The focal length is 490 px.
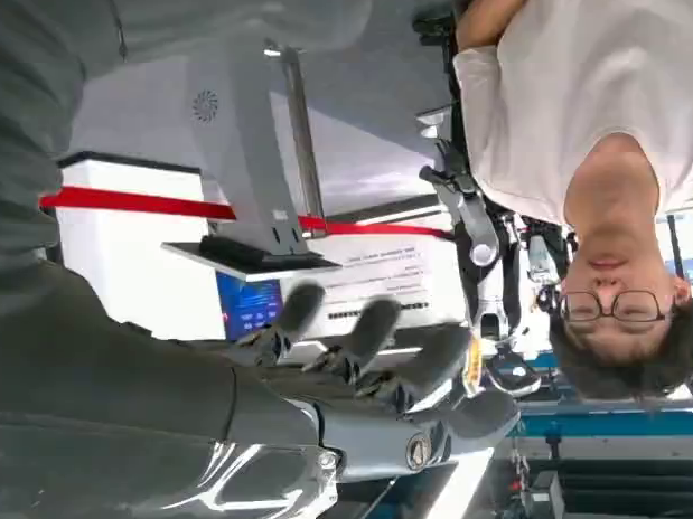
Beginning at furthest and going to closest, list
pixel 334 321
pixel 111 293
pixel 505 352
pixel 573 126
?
pixel 334 321 > pixel 111 293 > pixel 505 352 > pixel 573 126

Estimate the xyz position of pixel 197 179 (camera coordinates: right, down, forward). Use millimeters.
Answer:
(-1204, -653, 4072)

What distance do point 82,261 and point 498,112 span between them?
3167 millimetres

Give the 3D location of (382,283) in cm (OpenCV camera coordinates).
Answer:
(55.2, 36.4, 727.8)

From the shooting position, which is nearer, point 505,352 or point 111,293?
point 505,352

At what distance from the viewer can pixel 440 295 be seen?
705.2 cm

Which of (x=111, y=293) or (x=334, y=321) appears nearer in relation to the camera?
(x=111, y=293)

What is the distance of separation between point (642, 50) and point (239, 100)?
1.076 meters

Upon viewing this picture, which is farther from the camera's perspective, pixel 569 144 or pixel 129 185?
pixel 129 185

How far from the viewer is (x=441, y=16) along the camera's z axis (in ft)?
6.906

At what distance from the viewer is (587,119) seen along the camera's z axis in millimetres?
717

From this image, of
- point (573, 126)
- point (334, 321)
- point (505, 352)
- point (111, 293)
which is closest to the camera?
point (573, 126)

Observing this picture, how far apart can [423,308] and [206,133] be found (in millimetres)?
5993

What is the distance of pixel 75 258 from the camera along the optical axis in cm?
330.2

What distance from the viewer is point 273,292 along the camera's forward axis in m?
7.789

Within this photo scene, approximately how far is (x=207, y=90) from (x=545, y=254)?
126.29 inches

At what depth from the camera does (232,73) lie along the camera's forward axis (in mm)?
1436

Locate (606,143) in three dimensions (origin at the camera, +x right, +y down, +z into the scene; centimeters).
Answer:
(39.3, -17.6, 70.0)

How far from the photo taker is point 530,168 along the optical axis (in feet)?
2.523

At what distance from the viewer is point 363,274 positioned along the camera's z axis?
289.28 inches

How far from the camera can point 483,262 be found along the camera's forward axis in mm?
1798

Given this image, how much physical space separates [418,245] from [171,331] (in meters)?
4.254

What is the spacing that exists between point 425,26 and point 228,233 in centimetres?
135.4
